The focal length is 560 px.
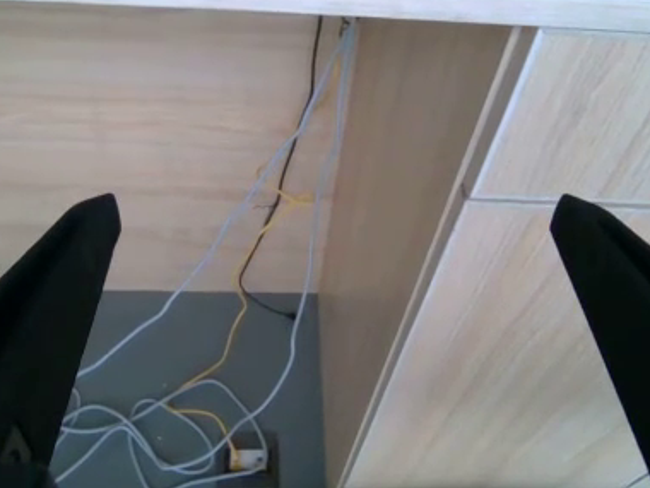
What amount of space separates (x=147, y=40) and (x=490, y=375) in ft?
2.157

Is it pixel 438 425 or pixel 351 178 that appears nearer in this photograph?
pixel 438 425

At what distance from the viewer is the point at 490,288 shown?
0.499m

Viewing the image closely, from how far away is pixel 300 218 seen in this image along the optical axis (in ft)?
3.642

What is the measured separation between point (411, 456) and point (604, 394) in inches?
10.06

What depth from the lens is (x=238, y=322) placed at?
122.4 centimetres

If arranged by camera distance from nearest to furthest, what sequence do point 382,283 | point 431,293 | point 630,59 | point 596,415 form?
point 630,59 < point 431,293 < point 382,283 < point 596,415

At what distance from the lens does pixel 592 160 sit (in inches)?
16.01

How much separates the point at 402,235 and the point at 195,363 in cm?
73.8

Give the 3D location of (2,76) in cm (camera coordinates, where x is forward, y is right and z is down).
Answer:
(85.7, -50.4, -26.1)

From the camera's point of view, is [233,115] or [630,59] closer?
[630,59]

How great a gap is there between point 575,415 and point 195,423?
0.694 m

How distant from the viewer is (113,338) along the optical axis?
3.863 ft

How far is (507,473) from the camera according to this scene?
84.8cm

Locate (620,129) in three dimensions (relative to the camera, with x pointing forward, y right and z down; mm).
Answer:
(383, 194, -75)

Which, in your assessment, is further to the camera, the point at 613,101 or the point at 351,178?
the point at 351,178

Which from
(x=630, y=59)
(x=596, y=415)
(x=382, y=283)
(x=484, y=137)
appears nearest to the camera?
(x=630, y=59)

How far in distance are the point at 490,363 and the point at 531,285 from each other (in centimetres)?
12.8

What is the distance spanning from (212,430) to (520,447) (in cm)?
58.0

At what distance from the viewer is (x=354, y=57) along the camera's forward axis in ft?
2.646

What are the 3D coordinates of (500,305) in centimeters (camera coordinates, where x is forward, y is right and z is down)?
(51.7, 15.6, 5.6)

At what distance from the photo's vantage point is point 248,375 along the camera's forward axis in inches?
45.64

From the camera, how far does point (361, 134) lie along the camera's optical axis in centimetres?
77.3
